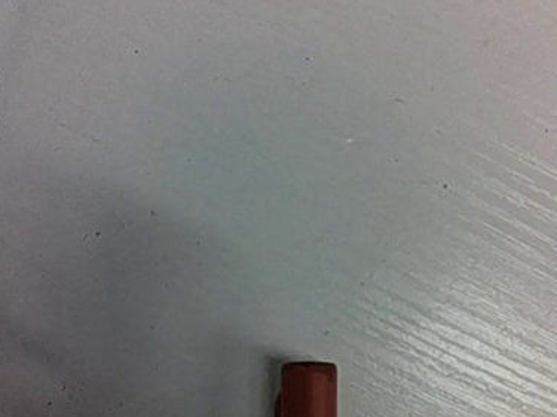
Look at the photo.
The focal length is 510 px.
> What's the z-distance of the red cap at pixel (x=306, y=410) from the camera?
About 9.3 cm.
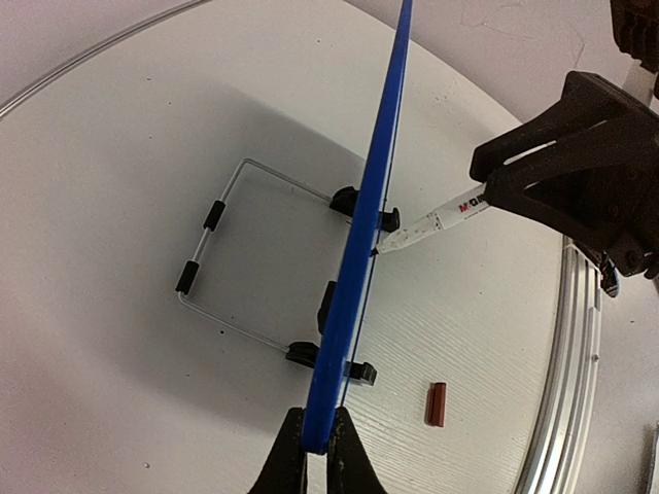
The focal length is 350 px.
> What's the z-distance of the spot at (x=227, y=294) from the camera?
About 28.0 cm.
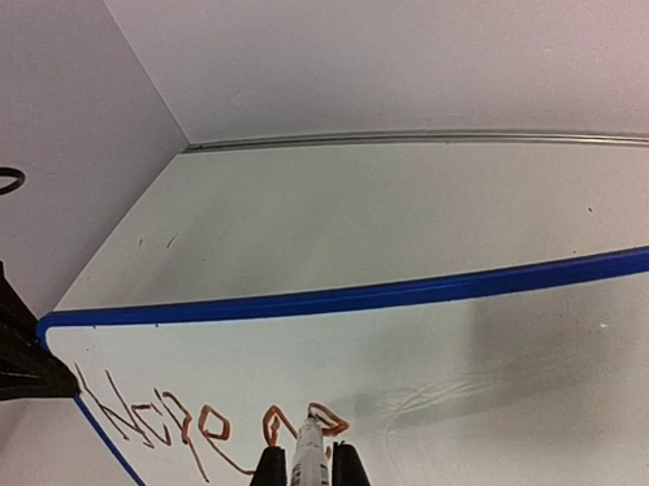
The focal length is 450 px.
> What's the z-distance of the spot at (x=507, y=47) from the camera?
About 43.4 cm.
